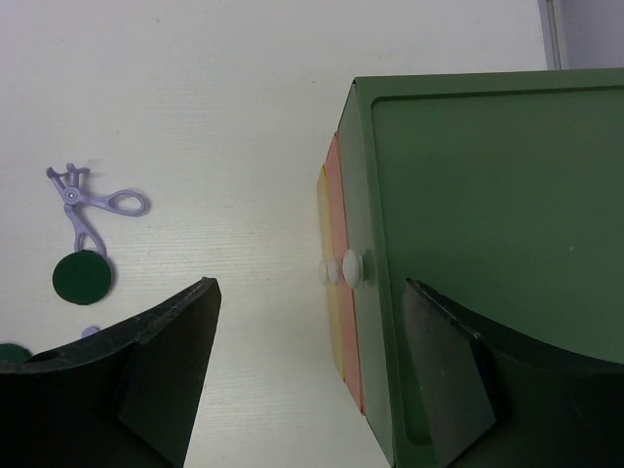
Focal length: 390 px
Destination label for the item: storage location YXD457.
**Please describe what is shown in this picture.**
The picture shows a pale surface viewed from above, with a set of drawer-like boxes with rounded knobs on the right, a scissor-like object and round items on the left, and two dark gripper fingers in the foreground.

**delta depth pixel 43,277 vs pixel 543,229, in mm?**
181

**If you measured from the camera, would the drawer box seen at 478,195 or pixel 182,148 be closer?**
drawer box seen at 478,195

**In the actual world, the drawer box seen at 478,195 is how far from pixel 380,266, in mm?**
61

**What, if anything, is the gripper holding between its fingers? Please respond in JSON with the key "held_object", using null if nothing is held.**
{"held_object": null}

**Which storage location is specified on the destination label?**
YXD457

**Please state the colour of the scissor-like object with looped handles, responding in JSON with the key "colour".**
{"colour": "light purple"}

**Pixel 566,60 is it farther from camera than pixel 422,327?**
Yes.

